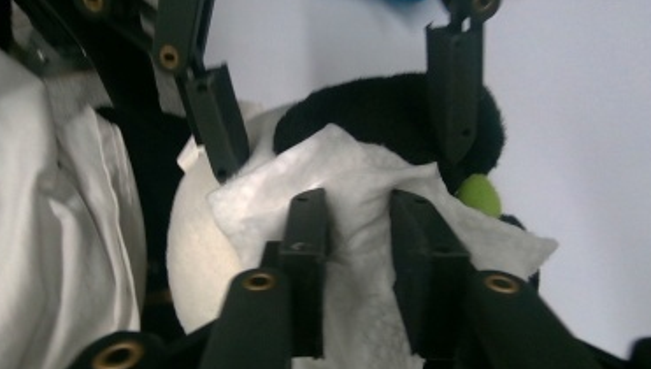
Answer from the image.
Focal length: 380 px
In terms of distance from the camera, does the bunched white wipe @ <334, 181> exceed pixel <237, 148>?
No.
Tell me the distance from the viewpoint to pixel <93, 246>. Reply in plain English.
Its depth is about 0.280 m.
Which object has the greater depth, pixel <355, 324> or pixel <9, 143>? Reply in plain English.
I'd go with pixel <9, 143>.
I need to know which of pixel <92, 252> and pixel <479, 160> is farther from the camera. Reply in plain English.
Looks like pixel <92, 252>.
I want to know how far pixel <290, 262> is from the camera. Reply in plain English.
I'd estimate 0.067 m.
